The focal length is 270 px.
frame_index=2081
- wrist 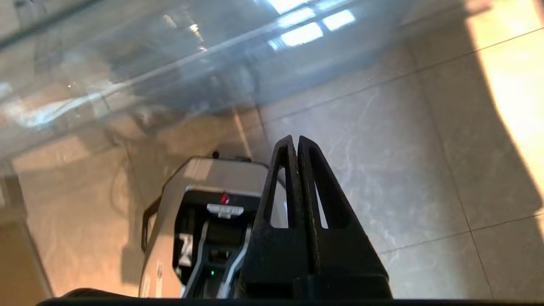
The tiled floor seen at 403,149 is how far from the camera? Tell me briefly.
About 40.4 inches.
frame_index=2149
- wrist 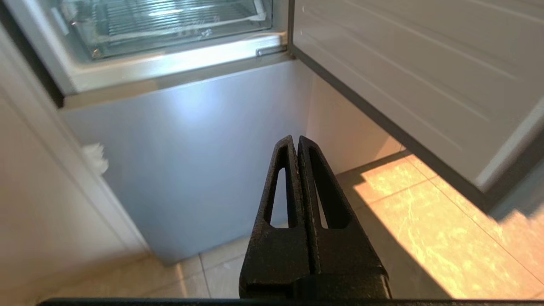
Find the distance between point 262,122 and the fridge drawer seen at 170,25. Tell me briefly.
Close to 13.7 inches.
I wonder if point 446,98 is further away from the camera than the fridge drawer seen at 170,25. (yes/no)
no
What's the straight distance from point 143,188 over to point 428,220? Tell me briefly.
I get 48.9 inches.
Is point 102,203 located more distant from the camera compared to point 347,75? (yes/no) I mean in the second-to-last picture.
yes
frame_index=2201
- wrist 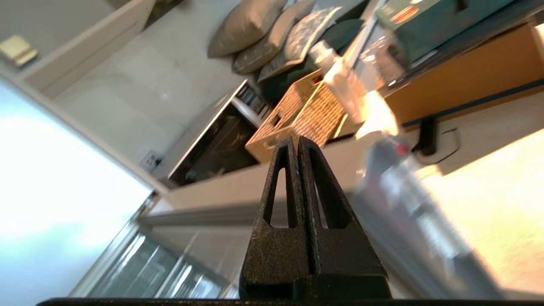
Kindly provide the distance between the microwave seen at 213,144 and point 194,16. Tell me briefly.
Estimated: 37.1 inches.
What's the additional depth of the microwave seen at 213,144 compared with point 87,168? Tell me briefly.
Close to 18.6 inches.
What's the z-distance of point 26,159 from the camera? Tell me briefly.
Roughly 20.4 inches.
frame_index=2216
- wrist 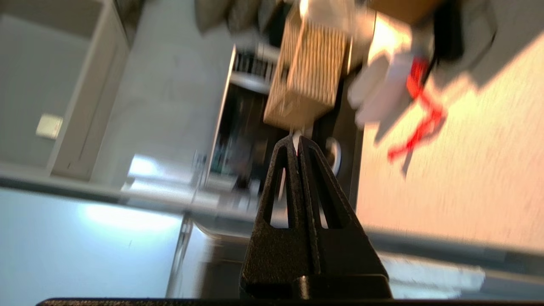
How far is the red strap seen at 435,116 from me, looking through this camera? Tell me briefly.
It's 17.1 inches away.
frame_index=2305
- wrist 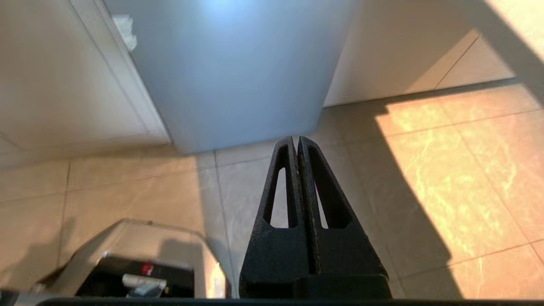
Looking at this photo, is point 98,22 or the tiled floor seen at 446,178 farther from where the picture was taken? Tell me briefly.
The tiled floor seen at 446,178 is the farther one.
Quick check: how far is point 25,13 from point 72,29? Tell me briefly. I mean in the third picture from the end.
Around 5.7 inches.
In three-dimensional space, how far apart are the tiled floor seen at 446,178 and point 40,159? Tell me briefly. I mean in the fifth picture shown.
The distance is about 69.9 inches.
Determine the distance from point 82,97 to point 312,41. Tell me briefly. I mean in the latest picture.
roughly 29.6 inches
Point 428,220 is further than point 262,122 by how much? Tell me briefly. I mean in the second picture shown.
Roughly 18.7 inches farther from the camera.
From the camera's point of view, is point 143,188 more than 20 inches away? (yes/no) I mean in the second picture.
yes
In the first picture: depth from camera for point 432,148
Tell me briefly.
The depth is 39.7 inches.
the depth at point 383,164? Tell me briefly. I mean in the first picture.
41.0 inches or so.
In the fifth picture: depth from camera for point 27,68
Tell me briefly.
The camera is 29.5 inches from point 27,68.
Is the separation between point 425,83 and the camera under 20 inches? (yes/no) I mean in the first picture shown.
no
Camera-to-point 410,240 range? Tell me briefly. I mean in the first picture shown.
Point 410,240 sits about 40.8 inches away.
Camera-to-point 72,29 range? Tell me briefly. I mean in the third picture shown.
45.1 inches.
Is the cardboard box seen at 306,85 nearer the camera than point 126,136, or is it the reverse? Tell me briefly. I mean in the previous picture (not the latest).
The cardboard box seen at 306,85 is the nearer one.
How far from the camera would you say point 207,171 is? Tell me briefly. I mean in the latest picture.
46.7 inches.
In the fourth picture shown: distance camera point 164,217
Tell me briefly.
Roughly 25.7 inches.
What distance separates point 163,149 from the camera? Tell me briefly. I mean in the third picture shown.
Estimated at 54.1 inches.
